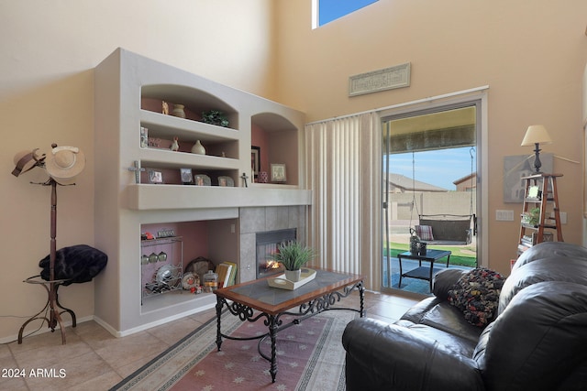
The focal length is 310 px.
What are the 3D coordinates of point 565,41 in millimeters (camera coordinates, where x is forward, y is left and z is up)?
(3098, -2681, 1519)

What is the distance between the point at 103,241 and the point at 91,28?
2308 millimetres

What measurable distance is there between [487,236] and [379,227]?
4.18 ft

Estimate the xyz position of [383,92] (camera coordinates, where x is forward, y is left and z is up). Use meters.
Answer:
(4.29, -1.23, 1.40)

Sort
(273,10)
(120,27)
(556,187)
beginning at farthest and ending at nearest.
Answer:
1. (273,10)
2. (120,27)
3. (556,187)

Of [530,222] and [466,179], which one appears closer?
[530,222]

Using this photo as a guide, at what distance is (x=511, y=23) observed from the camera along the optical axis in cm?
338

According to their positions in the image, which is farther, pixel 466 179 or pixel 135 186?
pixel 466 179

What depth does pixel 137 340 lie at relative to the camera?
114 inches

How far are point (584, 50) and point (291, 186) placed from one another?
366 centimetres

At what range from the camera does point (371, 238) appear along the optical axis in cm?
431

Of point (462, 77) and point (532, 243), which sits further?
point (462, 77)

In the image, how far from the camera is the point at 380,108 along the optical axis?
4.29 metres

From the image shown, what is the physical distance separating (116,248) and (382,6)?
14.7 feet

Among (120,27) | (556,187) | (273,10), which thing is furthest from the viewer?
(273,10)

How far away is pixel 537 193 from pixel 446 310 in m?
1.56

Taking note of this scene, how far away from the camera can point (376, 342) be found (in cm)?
147

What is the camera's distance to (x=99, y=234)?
3328 mm

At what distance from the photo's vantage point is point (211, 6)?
4598mm

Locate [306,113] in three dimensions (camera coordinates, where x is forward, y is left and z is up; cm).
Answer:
(513, -22, 135)

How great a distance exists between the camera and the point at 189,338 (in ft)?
9.59

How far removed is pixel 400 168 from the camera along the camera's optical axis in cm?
426

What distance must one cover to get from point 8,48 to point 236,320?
342cm
